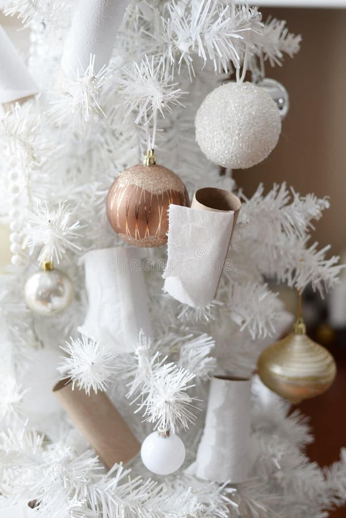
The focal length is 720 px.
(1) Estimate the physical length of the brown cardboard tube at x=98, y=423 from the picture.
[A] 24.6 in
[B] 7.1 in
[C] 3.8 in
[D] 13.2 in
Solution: [C] 3.8 in
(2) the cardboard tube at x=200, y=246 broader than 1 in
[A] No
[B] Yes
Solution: [B] Yes
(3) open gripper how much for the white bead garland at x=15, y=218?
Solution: 0.3 in
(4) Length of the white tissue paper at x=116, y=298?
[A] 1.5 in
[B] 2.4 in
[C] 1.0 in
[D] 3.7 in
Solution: [D] 3.7 in
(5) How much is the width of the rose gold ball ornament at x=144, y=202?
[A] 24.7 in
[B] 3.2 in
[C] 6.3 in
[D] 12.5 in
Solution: [B] 3.2 in
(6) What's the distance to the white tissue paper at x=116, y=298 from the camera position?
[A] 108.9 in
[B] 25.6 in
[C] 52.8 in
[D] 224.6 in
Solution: [B] 25.6 in
